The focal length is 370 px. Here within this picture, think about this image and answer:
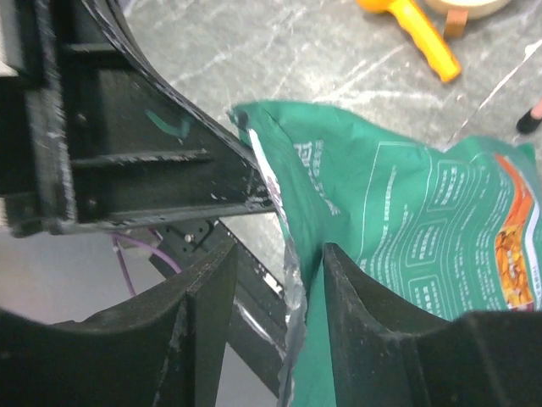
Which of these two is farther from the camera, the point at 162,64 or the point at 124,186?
the point at 162,64

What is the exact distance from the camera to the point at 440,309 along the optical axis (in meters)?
0.25

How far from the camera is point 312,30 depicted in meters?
0.49

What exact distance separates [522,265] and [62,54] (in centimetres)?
31.3

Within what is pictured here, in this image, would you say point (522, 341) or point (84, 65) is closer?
point (522, 341)

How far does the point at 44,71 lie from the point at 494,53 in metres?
0.46

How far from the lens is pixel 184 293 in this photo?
9.0 centimetres

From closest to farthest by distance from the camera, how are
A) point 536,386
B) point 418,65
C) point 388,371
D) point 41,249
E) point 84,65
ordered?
1. point 536,386
2. point 388,371
3. point 84,65
4. point 418,65
5. point 41,249

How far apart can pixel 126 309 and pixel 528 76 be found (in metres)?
0.49

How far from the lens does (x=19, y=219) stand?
0.12 m

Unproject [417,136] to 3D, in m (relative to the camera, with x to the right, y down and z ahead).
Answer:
(0.181, -0.082, 0.445)

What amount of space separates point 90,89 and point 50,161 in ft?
0.10

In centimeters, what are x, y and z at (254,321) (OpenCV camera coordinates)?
(-2.3, 16.6, 51.9)

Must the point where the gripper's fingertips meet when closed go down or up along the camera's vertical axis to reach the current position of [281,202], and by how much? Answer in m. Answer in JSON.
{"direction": "up", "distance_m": 0.018}

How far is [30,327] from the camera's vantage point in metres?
0.04

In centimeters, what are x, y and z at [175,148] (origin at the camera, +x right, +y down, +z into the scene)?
(-3.6, -2.1, 14.3)

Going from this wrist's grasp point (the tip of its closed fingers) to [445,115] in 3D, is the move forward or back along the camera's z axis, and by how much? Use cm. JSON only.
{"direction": "forward", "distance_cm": 28.4}

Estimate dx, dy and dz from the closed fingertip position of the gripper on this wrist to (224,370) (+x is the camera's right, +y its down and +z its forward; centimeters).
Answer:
(-6.9, 22.3, 38.7)

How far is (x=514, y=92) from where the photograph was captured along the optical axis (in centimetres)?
40.6

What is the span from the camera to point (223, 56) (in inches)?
21.14

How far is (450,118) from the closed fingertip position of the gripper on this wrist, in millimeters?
374

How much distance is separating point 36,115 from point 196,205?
0.198 ft

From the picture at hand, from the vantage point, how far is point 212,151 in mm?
145

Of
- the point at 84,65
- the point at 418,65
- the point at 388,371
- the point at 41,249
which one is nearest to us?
the point at 388,371

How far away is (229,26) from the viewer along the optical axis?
0.53 meters

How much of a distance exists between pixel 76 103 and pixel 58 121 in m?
0.01
